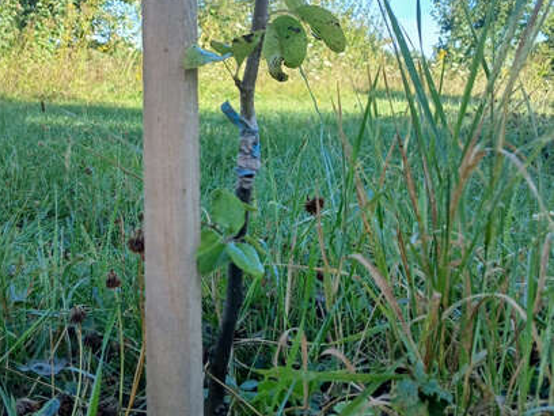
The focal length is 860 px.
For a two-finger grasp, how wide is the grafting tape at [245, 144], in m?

0.016 m.

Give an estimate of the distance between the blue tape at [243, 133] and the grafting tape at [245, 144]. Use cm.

0.9 cm.

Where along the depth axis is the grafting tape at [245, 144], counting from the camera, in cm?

70.6 cm.

